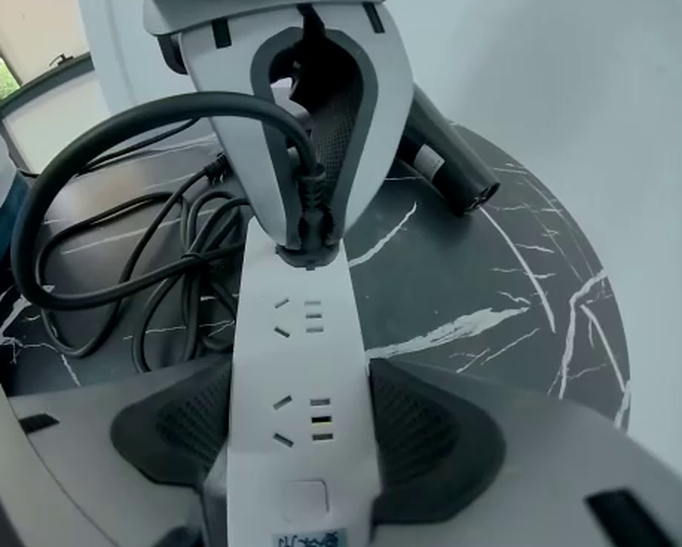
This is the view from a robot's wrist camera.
Prompt: Measure the straight-line distance from the black plug at (306, 232) to the dryer at (450, 167).
A. 23.3 cm B. 15.9 cm
Response: B

Prompt: Now find how far the spot at pixel (317, 351) is from the spot at pixel (488, 353).
A. 32.1 cm B. 19.2 cm C. 11.5 cm D. 53.6 cm
Response: C

Prompt: The black plug at (306, 232) and the dryer at (450, 167): which of them is farther from the lens?
A. the dryer B. the black plug
Response: A

Prompt: What's the depth of the spot at pixel (300, 284) in this frame?
A. 14.6 cm B. 10.1 cm
Response: B

Prompt: In this picture, how far from the camera is the spot at pixel (335, 107)?
A. 8.8 cm B. 16.4 cm
Response: A

Prompt: How far is the spot at pixel (488, 353) from where the picture was taken?
A. 6.9 cm B. 13.4 cm
Response: B

